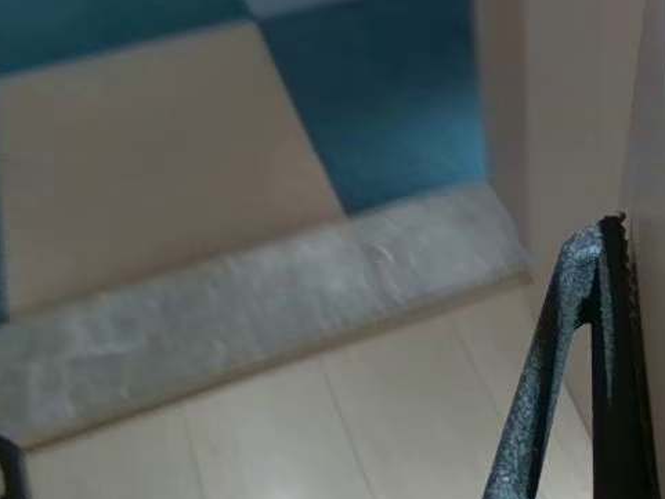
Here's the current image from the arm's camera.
What is the depth value of pixel (441,80)? I need it in feet. 5.6 ft
Measured from the camera, is pixel (328,438) farther than pixel (463,3)? True or false? False
depth of pixel (326,386)
I need it in feet. 4.2 ft
Quick one: depth of pixel (17,120)? I need it in feet. 5.9 ft
distance camera pixel (223,67)
I need it in feet. 6.1 ft
Distance between pixel (17,120) and pixel (326,386) please
I need it in feet. 2.9 ft
Tell me how far into the scene pixel (29,285) sits, measured from the camera. I need it in feet. 4.9 ft
How far apart are pixel (29,285) and pixel (328,438) in real space, point to point? I need it in feet. 1.9 ft
